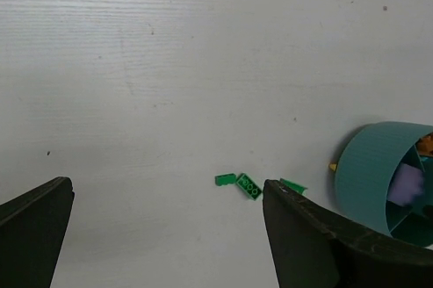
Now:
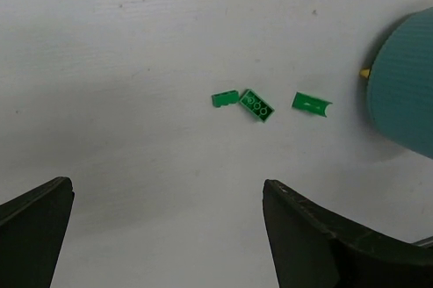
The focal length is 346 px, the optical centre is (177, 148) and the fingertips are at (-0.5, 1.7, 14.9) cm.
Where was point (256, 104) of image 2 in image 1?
[249, 186]
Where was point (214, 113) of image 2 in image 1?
[216, 190]
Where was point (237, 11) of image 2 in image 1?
[238, 115]
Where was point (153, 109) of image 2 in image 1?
[169, 183]
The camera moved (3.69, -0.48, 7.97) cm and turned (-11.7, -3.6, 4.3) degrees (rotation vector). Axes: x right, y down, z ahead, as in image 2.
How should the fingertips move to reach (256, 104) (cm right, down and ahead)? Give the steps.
Same point in image 1: (249, 186)
Lens distortion: small
Without the rotation = (249, 186) rotated by (11.7, 3.6, -4.3) degrees = (272, 109)
Disparity in x = 272 - 256 = 16 px
Pixels from centre = 272 - 177 = 95 px
Depth = (focal length * move right - pixels from centre * move ahead) / disparity = (346 * 3.69 - 95 * 7.97) / 16 = (1276.74 - 757.15) / 16 = 519.59 / 16 = 32.5 cm
Right of the camera = (x - centre x) * depth / focal length = (256 - 177) * 32.5 / 346 = 7.4 cm
Down from the camera = (y - centre y) * depth / focal length = (104 - 148) * 32.5 / 346 = -4.1 cm
Offset = (right, down, depth) - fingertips = (7.4, -4.1, 32.5) - (-0.5, 1.7, 14.9) = (7.9, -5.8, 17.6) cm
Between the fingers? no
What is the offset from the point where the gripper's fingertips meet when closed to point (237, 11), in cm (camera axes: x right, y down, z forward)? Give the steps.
Same point in image 1: (238, 115)
Lens distortion: small
Without the rotation = (238, 115) rotated by (11.7, 3.6, -4.3) degrees = (258, 35)
Disparity in y = 35 - 11 = 24 px
Pixels from centre = 35 - 148 = -113 px
Depth = (focal length * move down - pixels from centre * move ahead) / disparity = (346 * (-0.48) - (-113) * 7.97) / 24 = (-166.08 - (-900.61)) / 24 = 734.53 / 24 = 30.6 cm
Right of the camera = (x - centre x) * depth / focal length = (237 - 177) * 30.6 / 346 = 5.3 cm
Down from the camera = (y - centre y) * depth / focal length = (11 - 148) * 30.6 / 346 = -12.1 cm
Offset = (right, down, depth) - fingertips = (5.3, -12.1, 30.6) - (-0.5, 1.7, 14.9) = (5.8, -13.8, 15.7) cm
Between the fingers? no
